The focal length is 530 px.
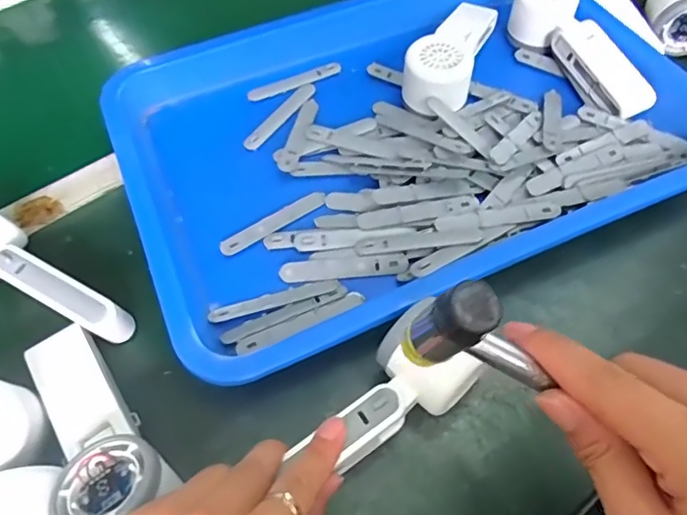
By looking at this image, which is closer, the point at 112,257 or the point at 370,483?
the point at 370,483

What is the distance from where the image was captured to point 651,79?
475 millimetres

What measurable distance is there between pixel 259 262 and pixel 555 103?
30.6 cm

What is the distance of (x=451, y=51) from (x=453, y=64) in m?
0.017

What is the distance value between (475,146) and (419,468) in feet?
0.848

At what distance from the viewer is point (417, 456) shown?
33.5 cm

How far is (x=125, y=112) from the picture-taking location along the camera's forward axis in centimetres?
46.6

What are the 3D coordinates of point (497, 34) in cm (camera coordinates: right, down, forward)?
(15.9, -23.0, 55.0)

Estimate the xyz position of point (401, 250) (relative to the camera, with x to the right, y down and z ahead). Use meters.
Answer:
(0.044, -0.005, 0.402)

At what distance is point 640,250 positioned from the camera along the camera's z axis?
402mm

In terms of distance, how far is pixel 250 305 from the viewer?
0.386 metres

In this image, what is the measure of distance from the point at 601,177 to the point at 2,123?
929 millimetres

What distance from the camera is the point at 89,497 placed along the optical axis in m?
0.285

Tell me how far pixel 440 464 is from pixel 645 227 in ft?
0.806

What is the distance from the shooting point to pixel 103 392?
343 millimetres

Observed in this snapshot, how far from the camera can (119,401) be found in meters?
0.343

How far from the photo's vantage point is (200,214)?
431 mm

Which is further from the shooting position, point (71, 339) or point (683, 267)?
point (683, 267)

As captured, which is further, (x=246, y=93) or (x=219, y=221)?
(x=246, y=93)

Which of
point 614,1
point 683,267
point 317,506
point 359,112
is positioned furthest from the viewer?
point 614,1

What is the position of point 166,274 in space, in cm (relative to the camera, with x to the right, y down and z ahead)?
(-12.3, 1.2, 37.1)

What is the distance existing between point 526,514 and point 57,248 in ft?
1.292

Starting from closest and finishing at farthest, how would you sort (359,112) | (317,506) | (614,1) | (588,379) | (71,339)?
(588,379) < (317,506) < (71,339) < (359,112) < (614,1)
